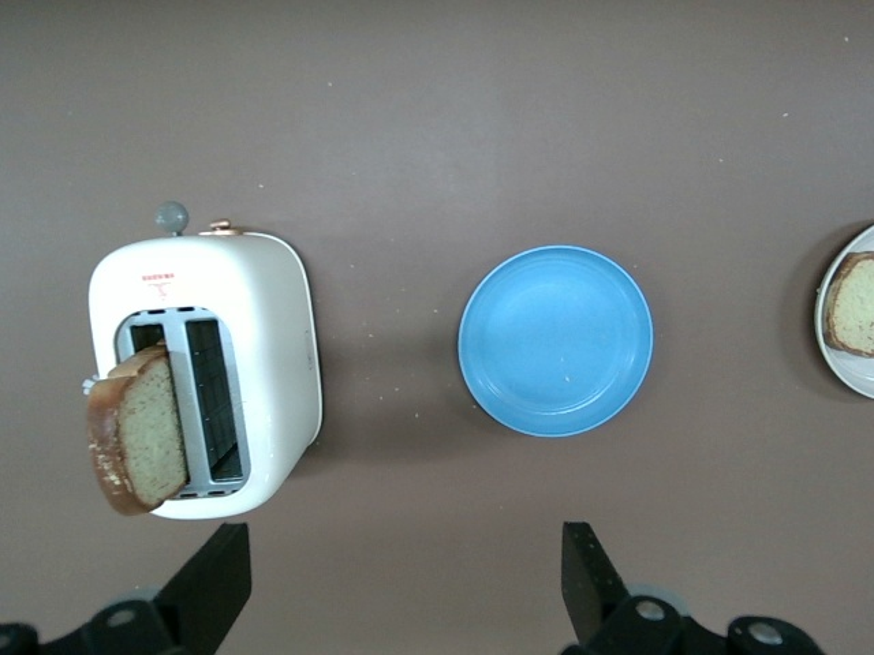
What's the as-the-crow-flies distance from the blue plate at (556, 324) to the toaster at (220, 294)? Give it in inches. Use a full sentence.
=> distance from the blue plate at (556, 324) to the toaster at (220, 294) is roughly 12.9 inches
How wide is the blue plate, so I know how far to open the claw? Give it in inches. Use a full sentence.
=> Side to side, the width of the blue plate is about 7.8 inches.
When you look at this picture and think about how far things are from the camera, which would you say is nearer, the blue plate or the brown bread slice at (134, 433)? Use a full sentence.
=> Of the blue plate and the brown bread slice at (134, 433), nearest the camera position is the brown bread slice.
